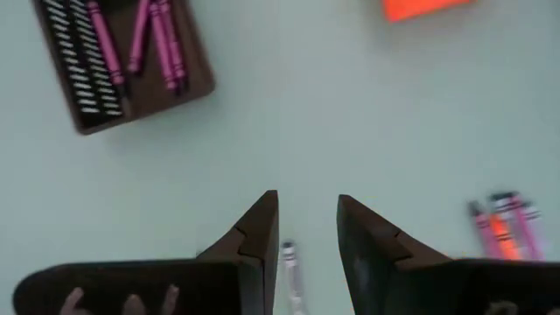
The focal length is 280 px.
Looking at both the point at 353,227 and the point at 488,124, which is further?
the point at 488,124

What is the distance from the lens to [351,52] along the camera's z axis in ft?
0.813

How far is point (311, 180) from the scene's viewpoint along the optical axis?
248 millimetres

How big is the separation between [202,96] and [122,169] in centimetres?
9.9

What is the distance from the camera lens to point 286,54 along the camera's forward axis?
0.822ft

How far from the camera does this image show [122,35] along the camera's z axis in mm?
258

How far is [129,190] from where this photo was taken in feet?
0.839

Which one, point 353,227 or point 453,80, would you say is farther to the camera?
point 453,80

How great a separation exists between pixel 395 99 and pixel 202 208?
7.67 inches

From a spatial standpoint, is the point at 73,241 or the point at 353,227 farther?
the point at 73,241

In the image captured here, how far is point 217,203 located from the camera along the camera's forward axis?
252mm

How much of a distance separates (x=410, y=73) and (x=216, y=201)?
0.204 meters

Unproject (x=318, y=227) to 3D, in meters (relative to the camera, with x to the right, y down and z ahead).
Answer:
(0.030, 0.061, 0.247)

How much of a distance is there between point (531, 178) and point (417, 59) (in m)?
0.140

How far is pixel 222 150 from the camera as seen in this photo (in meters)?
0.253

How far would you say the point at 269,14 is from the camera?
0.251 meters

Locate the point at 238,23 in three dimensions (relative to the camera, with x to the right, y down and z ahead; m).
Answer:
(-0.041, -0.121, 0.253)

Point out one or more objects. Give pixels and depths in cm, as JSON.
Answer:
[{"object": "single pale crayon", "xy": [291, 276], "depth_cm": 24.7}]
